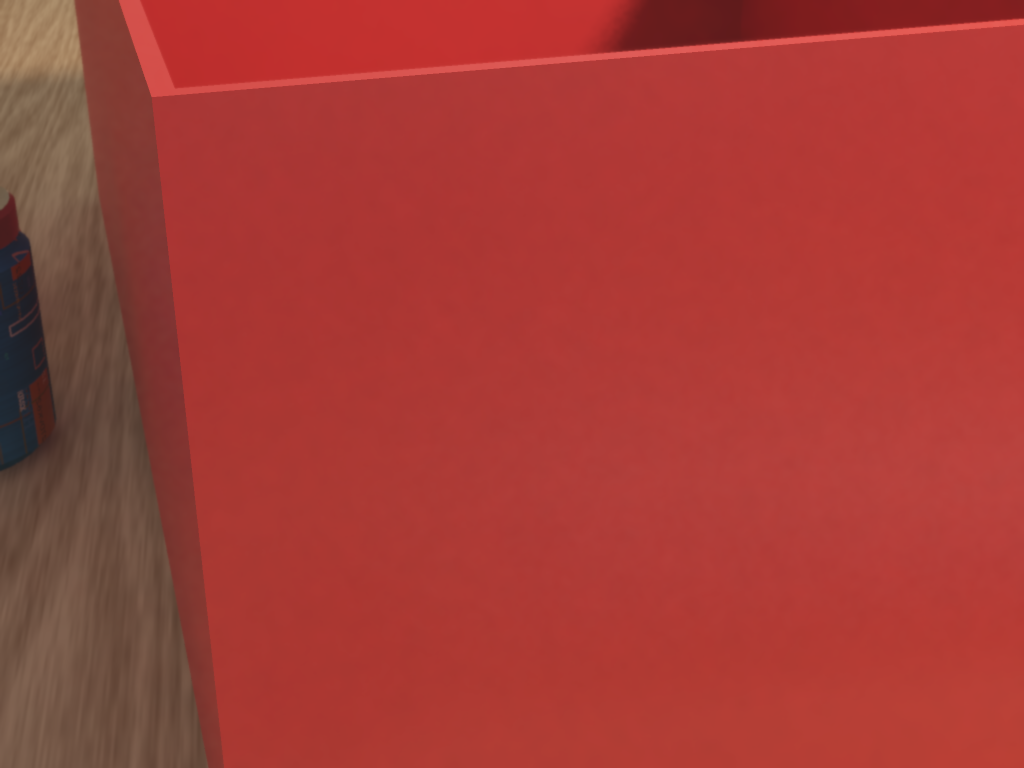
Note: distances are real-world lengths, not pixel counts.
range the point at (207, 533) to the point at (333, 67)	24.2 inches
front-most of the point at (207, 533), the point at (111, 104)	The point at (207, 533)
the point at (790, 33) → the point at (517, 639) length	24.3 inches
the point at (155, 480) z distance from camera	23.2 inches
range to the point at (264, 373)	13.0 inches
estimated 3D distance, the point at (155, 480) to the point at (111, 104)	5.8 inches
